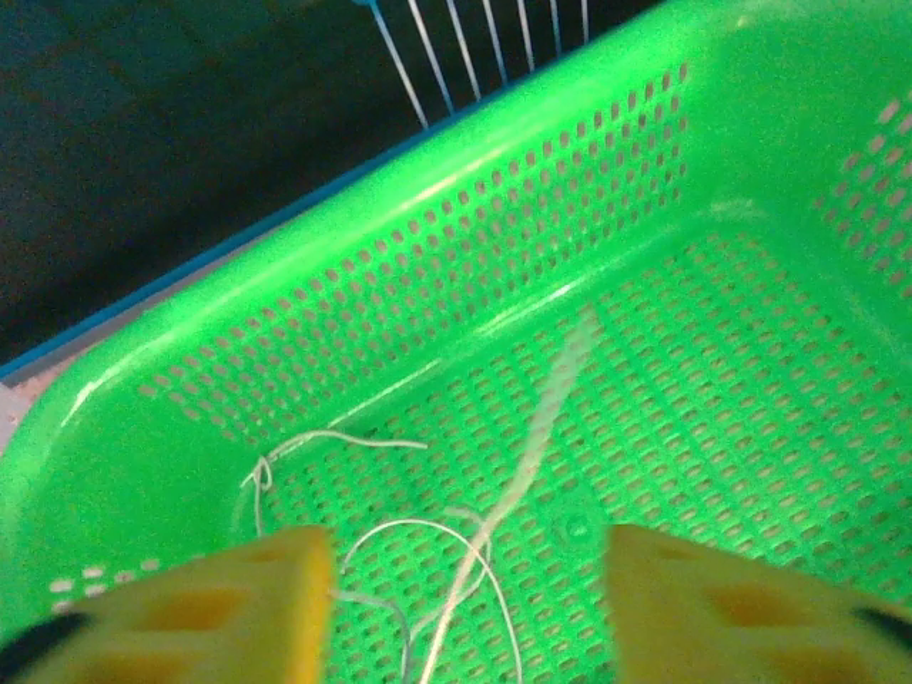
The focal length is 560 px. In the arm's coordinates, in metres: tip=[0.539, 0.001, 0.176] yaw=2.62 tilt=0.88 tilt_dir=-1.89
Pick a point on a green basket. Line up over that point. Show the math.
Green basket: pixel (698, 181)
Going straight down, the gripper lands at: (554, 571)
Gap right in the image ≈ 0.079 m
Gap up in the image ≈ 0.161 m
Image right, in the arm's axes = (cos(yaw), sin(yaw)) = (cos(2.62), sin(2.62)) = (-0.867, 0.498)
Image up, in the arm's axes = (-sin(yaw), cos(yaw)) = (-0.498, -0.867)
Move = gap right × image right + gap up × image up = 0.079 × (-0.867, 0.498) + 0.161 × (-0.498, -0.867) = (-0.149, -0.100) m
Goal = tip + move = (0.539, 0.001) + (-0.149, -0.100) = (0.390, -0.099) m
Distance to move = √((-0.149)² + (-0.100)²) = 0.179 m
Lined up already (within 0.02 m)? 0.179 ≥ 0.02, so no
